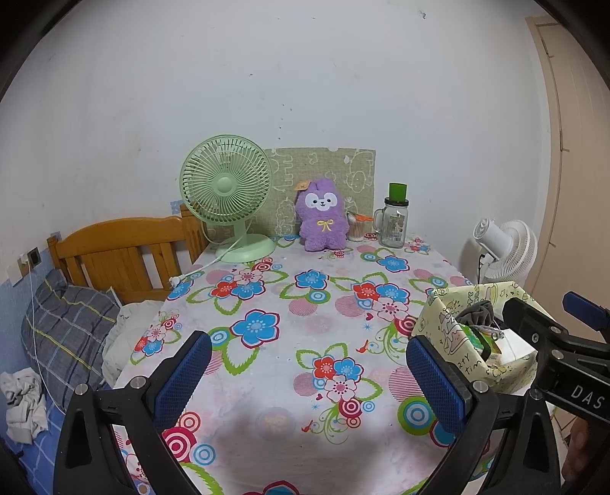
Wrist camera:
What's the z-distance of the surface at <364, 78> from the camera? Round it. Depth: 56 cm.
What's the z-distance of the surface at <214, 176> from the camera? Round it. Depth: 46 cm.
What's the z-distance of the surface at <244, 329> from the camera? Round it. Depth: 38 cm.
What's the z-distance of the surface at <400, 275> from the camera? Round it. Depth: 53 cm.
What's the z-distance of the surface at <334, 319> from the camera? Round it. Depth: 40 cm.
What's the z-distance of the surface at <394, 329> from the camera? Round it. Depth: 37 cm.
